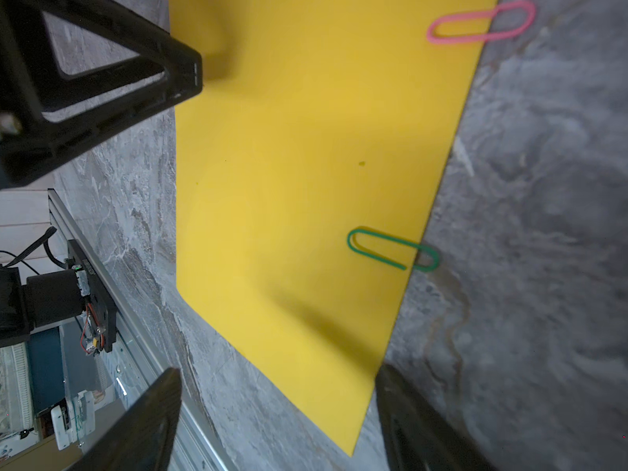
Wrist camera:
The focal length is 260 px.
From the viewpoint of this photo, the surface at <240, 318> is 0.147 m away.
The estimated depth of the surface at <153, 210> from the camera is 0.197 m.
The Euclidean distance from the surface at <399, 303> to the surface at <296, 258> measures 0.045 m.
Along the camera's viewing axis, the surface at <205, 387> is 0.184 m out.
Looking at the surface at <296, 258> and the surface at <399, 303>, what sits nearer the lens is the surface at <399, 303>.
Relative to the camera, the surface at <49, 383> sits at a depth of 0.583 m.
